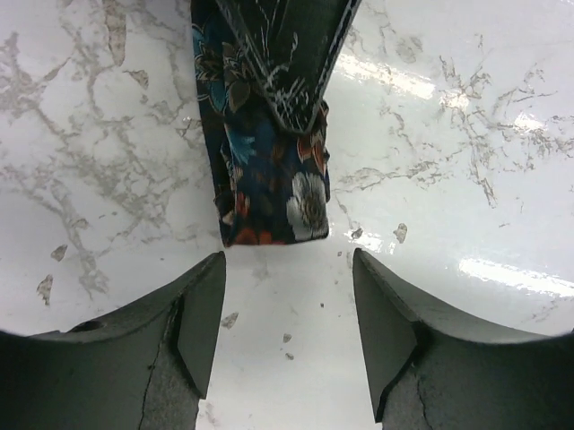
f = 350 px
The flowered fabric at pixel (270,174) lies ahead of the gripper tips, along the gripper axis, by 0.020 meters.
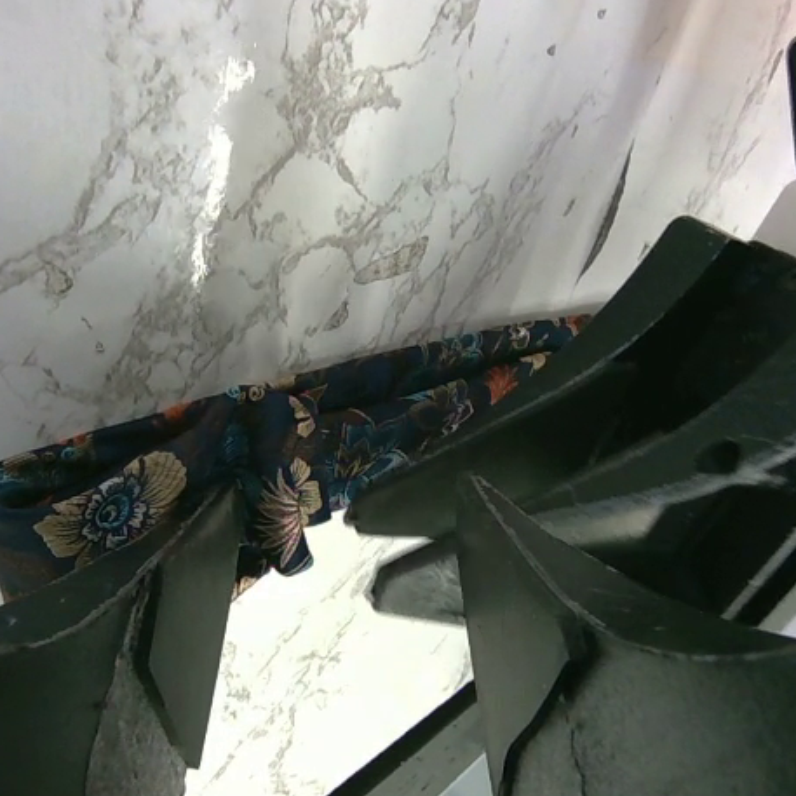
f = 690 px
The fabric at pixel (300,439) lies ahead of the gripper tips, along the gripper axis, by 0.010 meters.
